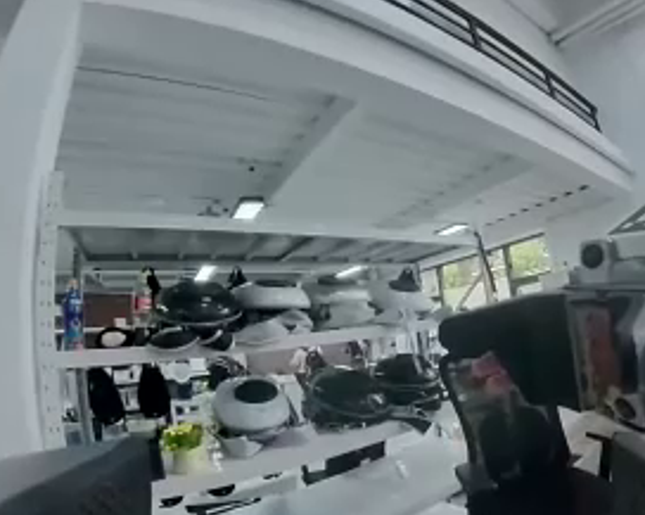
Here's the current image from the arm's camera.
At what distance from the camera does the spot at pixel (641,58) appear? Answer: approximately 3.01 m
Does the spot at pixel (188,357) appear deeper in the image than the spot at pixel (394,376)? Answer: no
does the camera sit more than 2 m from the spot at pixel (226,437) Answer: no
